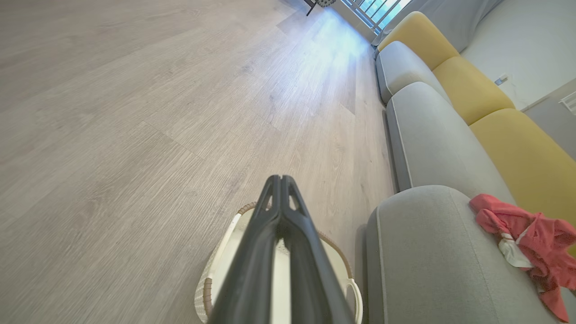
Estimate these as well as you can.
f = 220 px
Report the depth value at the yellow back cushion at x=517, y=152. 124.2 centimetres.
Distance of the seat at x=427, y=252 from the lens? 51.8 centimetres.
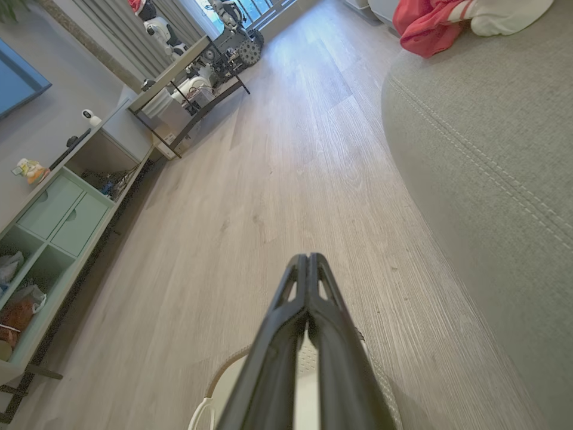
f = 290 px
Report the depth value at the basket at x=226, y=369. 50.6 centimetres.
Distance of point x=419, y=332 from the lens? 49.6 centimetres.
